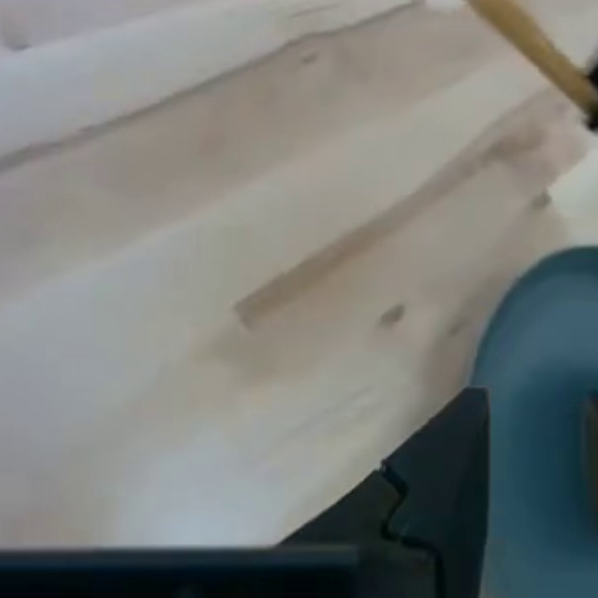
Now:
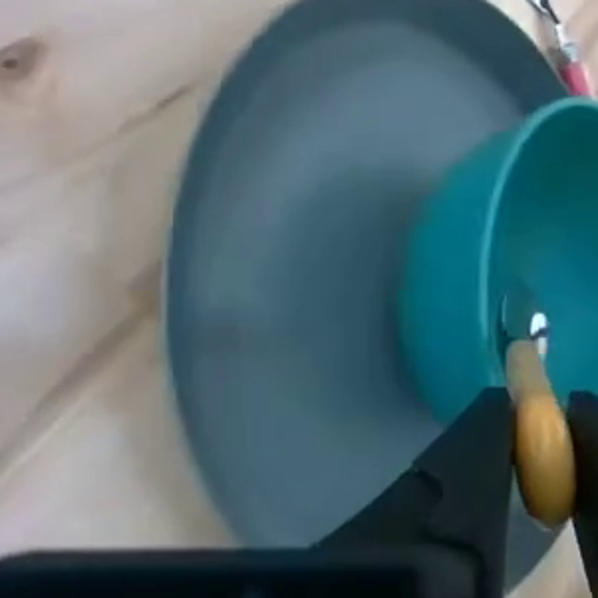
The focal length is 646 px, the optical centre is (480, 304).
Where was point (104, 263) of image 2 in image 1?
[425, 419]
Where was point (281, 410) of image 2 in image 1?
[512, 519]
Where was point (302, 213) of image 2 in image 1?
[524, 393]
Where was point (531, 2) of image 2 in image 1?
out of view
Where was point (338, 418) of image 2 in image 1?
[547, 531]
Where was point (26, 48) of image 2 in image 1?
[398, 309]
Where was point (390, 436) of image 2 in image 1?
[581, 551]
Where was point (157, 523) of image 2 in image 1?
hidden
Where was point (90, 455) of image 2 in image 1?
hidden
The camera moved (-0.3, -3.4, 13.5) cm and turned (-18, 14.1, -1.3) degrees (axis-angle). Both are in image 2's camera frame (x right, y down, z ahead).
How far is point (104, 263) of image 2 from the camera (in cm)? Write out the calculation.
Match in image 1: (425, 419)
Lens distortion: small
Without the rotation = (425, 419) rotated by (18, -14.1, 1.3) degrees = (257, 211)
Shift in x = 257 - 104 = 153 px
Pixels from centre = 257 - 480 = -223 px
Depth = (focal length * move right - pixels from centre * move ahead) / shift = (646 * (-0.3) - (-223) * 13.5) / 153 = (-193.8 - (-3010.5)) / 153 = 2816.7 / 153 = 18.4 cm
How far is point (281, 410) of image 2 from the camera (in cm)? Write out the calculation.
Match in image 1: (512, 519)
Lens distortion: small
Without the rotation = (512, 519) rotated by (18, -14.1, 1.3) degrees = (350, 308)
Shift in y = 308 - 410 = -102 px
Pixels from centre = 308 - 304 = 4 px
Depth = (focal length * move down - pixels from centre * move ahead) / shift = (646 * (-3.4) - 4 * 13.5) / (-102) = (-2196.4 - 54) / (-102) = -2250.4 / (-102) = 22.1 cm
